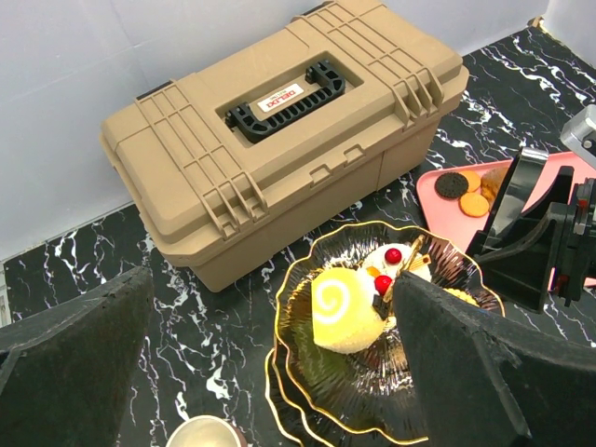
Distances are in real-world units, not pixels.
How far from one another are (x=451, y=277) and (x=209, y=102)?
1.120 ft

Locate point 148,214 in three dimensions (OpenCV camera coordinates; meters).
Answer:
(-0.166, -0.010, 0.440)

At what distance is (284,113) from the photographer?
47.8 centimetres

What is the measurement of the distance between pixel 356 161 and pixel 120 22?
13.70 inches

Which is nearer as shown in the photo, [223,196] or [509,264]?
[509,264]

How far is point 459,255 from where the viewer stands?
13.10 inches

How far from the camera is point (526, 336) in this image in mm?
88

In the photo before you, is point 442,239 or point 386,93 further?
point 386,93

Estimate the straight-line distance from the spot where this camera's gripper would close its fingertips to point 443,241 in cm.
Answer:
22.8

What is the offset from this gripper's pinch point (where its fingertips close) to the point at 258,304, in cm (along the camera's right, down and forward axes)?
(-4.8, 9.8, 43.6)

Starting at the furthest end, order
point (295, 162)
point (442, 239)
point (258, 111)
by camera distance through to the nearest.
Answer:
point (258, 111) → point (295, 162) → point (442, 239)

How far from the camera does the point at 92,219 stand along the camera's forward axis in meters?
0.679

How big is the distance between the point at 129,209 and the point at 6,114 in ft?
0.764

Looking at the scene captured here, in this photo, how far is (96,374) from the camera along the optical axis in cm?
10.1

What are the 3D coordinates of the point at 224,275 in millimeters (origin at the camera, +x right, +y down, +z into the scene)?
(-100, 71, 548)

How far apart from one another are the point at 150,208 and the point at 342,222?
0.316 m

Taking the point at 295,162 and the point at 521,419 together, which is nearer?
the point at 521,419

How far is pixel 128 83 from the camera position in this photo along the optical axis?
562 millimetres

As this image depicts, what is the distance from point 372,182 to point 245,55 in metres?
0.259

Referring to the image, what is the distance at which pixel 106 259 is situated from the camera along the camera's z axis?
2.090ft

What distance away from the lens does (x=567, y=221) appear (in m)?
0.312

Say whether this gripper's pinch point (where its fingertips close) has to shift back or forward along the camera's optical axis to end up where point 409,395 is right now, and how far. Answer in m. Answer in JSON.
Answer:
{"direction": "forward", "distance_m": 0.134}

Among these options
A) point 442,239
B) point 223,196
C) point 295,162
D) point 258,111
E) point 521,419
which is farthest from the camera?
point 258,111

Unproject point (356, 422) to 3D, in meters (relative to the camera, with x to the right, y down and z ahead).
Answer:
(0.039, 0.133, 0.270)

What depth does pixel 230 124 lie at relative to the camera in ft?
1.599

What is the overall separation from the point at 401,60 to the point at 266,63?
0.554ft

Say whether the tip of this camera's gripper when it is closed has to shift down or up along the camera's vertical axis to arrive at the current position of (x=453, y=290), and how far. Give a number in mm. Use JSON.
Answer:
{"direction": "down", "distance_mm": 34}
